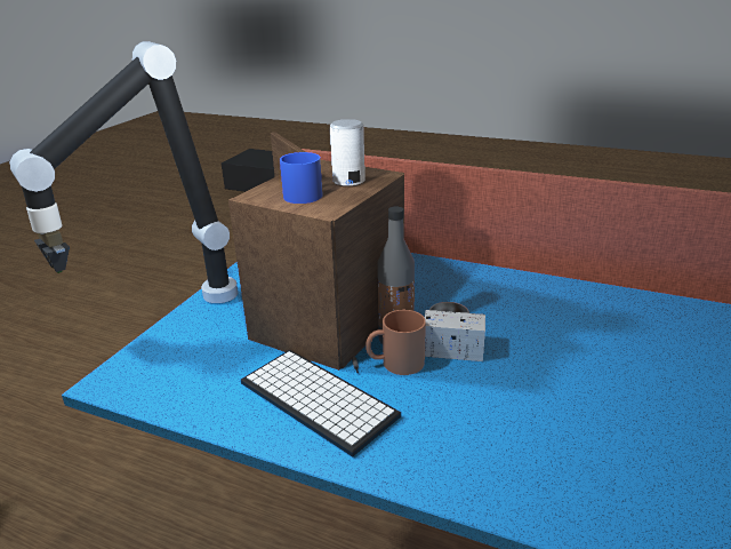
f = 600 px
Is the spot at pixel 234,268 nearer the camera than the bottle seen at 395,270, or is it the reverse? The bottle seen at 395,270.
So how far away from us is the keyboard seen at 322,402 in this picture, in metres? 1.10 metres.
Say how far the box seen at 455,335 is from the bottle seen at 395,270. Report lengths in metres. 0.18 metres.
The box seen at 455,335 is how far from the camera, in metres? 1.21 metres.
How much distance separates the camera from the can seen at 347,152, in metres? 1.17 metres.
How far is the spot at pixel 372,278 from me, looking through this camera, in metres? 1.25 metres.
